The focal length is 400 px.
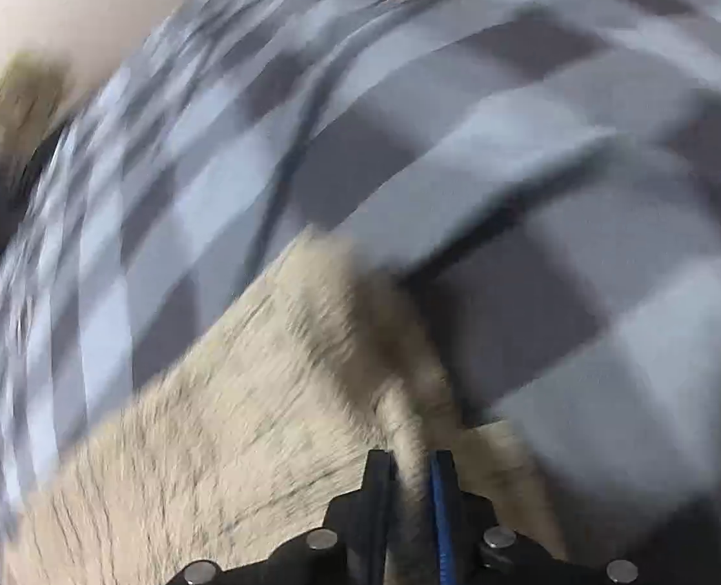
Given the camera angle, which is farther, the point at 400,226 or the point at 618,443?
the point at 400,226

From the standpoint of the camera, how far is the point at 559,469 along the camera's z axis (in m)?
0.132

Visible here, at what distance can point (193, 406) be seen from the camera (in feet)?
0.580

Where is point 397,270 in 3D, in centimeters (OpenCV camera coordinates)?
(1.8, -1.1, 19.8)

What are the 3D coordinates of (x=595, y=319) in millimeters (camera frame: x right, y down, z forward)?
(100, 8, 149)

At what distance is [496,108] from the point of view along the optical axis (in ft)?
0.708

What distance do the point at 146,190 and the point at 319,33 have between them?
234mm

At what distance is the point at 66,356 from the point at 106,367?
109mm

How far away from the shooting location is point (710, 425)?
4.29 inches

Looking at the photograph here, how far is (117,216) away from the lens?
0.384 m

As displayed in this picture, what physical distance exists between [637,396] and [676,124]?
16.3 centimetres

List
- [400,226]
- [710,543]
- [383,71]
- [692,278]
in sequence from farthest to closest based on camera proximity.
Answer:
[383,71]
[400,226]
[692,278]
[710,543]

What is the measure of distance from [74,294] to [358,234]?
0.371 meters

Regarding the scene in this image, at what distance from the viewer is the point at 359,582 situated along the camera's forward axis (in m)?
0.064

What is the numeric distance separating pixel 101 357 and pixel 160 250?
0.109 meters

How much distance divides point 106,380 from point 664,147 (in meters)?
0.428

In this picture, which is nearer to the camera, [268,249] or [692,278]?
[692,278]

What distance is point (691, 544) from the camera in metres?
0.092

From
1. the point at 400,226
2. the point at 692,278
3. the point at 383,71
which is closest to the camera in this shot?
the point at 692,278

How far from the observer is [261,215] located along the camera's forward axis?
26.0 centimetres

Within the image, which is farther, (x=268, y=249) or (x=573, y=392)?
(x=268, y=249)

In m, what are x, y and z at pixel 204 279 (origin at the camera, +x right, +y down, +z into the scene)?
(-0.108, -0.012, 0.263)

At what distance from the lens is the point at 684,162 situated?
0.502 feet
